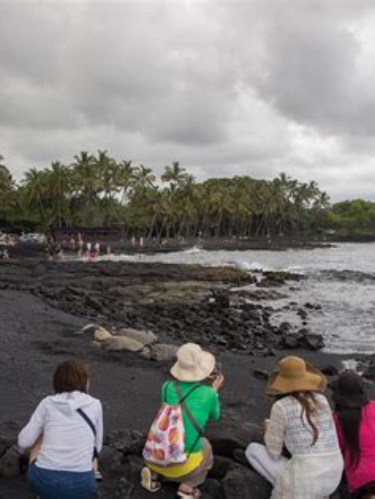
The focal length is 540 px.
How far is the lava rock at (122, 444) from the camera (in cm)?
535.5
